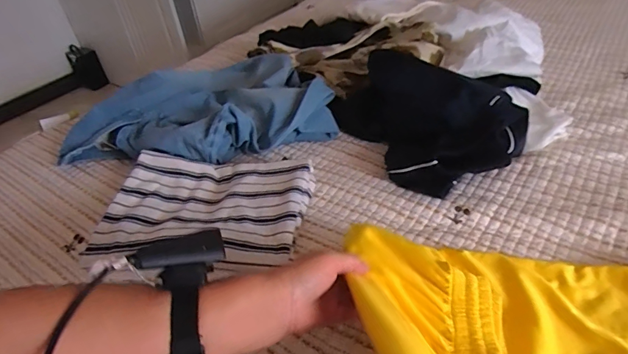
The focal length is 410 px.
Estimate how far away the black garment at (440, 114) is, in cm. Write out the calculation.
Endpoints: (336, 97), (515, 157)
True span ≈ 32.9 cm
Span in pixels = sqrt((515 - 336)^2 + (157 - 97)^2) = 189 px
Distance = focal length * true span / span in pixels = 410 * 32.9 / 189 = 71.4 cm
